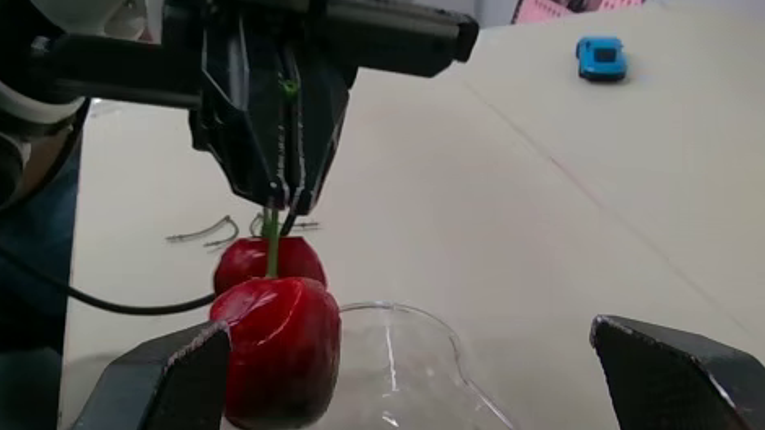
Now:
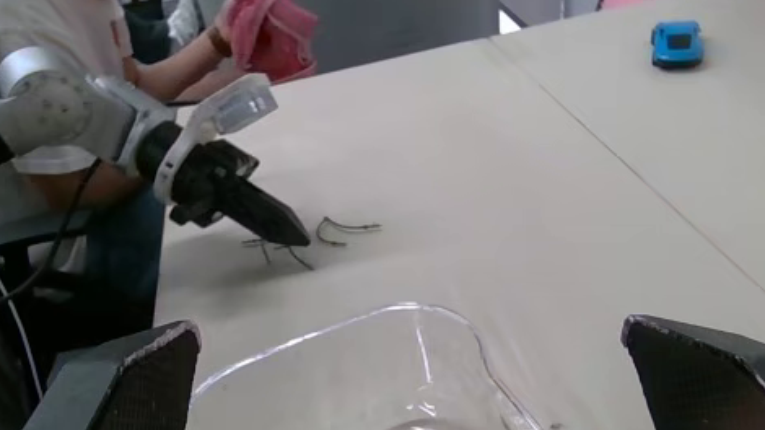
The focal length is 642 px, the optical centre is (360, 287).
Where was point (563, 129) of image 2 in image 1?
[500, 133]
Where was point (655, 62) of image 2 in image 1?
[581, 74]
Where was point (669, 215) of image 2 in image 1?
[612, 221]
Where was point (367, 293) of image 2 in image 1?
hidden
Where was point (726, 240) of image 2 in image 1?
[668, 246]
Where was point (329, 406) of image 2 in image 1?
hidden
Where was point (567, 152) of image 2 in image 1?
[506, 155]
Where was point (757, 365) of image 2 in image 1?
on the gripper
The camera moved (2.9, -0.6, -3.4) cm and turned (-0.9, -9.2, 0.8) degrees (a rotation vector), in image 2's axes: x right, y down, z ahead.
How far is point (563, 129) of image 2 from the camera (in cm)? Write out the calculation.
In image 1: (500, 133)
Lens distortion: small
Without the rotation = (500, 133) rotated by (0.9, 9.2, -0.8) degrees = (611, 111)
Shift in x = 611 - 563 = 48 px
Pixels from centre = 611 - 360 = 251 px
Depth = (focal length * move right - pixels from centre * move ahead) / shift = (642 * 2.9 - 251 * (-3.4)) / 48 = (1861.8 - (-853.4)) / 48 = 2715.2 / 48 = 56.6 cm
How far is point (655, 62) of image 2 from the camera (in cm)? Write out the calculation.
In image 1: (581, 74)
Lens distortion: small
Without the rotation = (581, 74) rotated by (0.9, 9.2, -0.8) degrees = (702, 43)
Shift in x = 702 - 655 = 47 px
Pixels from centre = 702 - 360 = 342 px
Depth = (focal length * move right - pixels from centre * move ahead) / shift = (642 * 2.9 - 342 * (-3.4)) / 47 = (1861.8 - (-1162.8)) / 47 = 3024.6 / 47 = 64.4 cm
